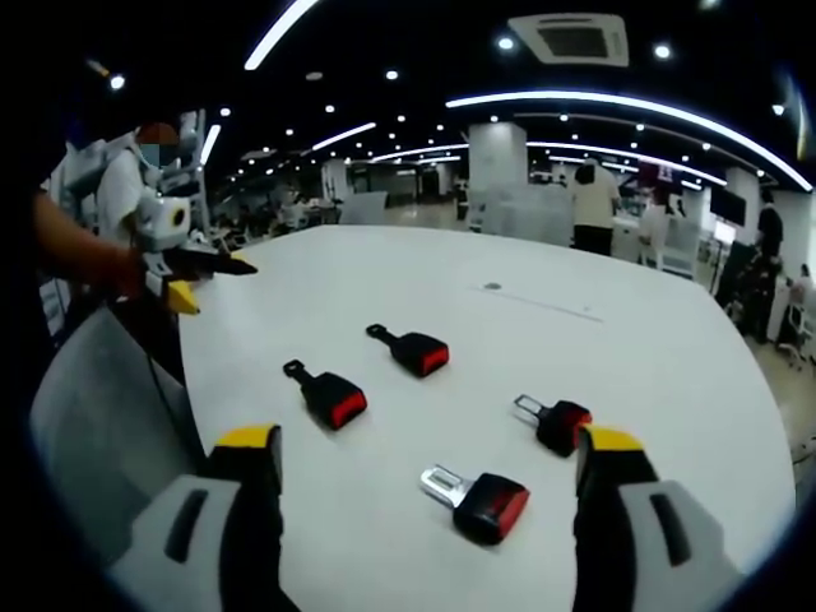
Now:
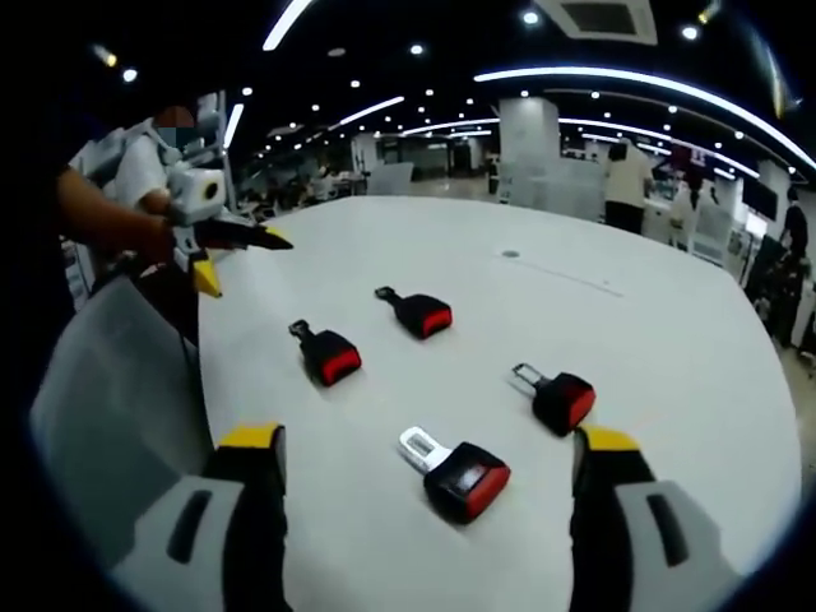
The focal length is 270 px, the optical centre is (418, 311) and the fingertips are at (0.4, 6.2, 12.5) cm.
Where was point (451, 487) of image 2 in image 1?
[484, 514]
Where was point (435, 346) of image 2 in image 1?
[435, 383]
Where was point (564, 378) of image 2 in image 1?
[562, 405]
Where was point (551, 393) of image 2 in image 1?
[553, 421]
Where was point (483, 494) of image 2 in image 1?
[510, 516]
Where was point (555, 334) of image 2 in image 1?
[546, 364]
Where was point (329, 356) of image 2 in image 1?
[335, 400]
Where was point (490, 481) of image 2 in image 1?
[515, 504]
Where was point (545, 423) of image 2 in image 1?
[549, 448]
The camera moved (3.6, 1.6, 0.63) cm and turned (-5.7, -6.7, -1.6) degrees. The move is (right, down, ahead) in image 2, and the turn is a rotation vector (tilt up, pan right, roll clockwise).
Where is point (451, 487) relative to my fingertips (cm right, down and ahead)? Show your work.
In image 1: (484, 514)
Lens distortion: too large to triangulate
Depth ≈ 14.3 cm
Right of the camera ≈ 2.1 cm
Down from the camera ≈ 11.1 cm
From the fingertips = (right, down, depth) - fingertips = (2.1, 11.1, 14.3) - (0.4, 6.2, 12.5) = (1.7, 4.9, 1.8) cm
Between the fingers? no
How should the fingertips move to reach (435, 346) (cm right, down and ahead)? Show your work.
In image 1: (435, 383)
Lens distortion: small
With the camera's turn undone = (435, 383) rotated by (5.7, 6.7, 1.6) degrees = (465, 357)
Parallax in x = 465 - 435 = 30 px
Pixels from centre = 465 - 418 = 47 px
Depth = (focal length × move right - pixels from centre × move ahead) / parallax = (270 × 3.6 - 47 × 0.63) / 30 = (972 - 29.61) / 30 = 942.39 / 30 = 31.4 cm
Right of the camera = (x - centre x) × depth / focal length = (435 - 418) × 31.4 / 270 = 2.0 cm
Down from the camera = (y - centre y) × depth / focal length = (346 - 311) × 31.4 / 270 = 4.1 cm
From the fingertips = (right, down, depth) - fingertips = (2.0, 4.1, 31.4) - (0.4, 6.2, 12.5) = (1.6, -2.1, 18.9) cm
Between the fingers? no
